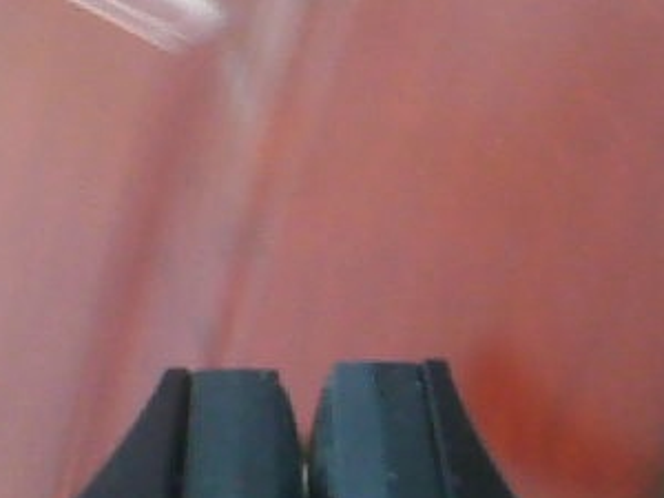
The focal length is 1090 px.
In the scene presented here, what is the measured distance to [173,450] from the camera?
0.324 ft

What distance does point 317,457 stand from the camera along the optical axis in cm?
10.1

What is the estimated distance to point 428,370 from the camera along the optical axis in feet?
0.364

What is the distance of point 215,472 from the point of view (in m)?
0.096

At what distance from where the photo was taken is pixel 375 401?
0.105 meters
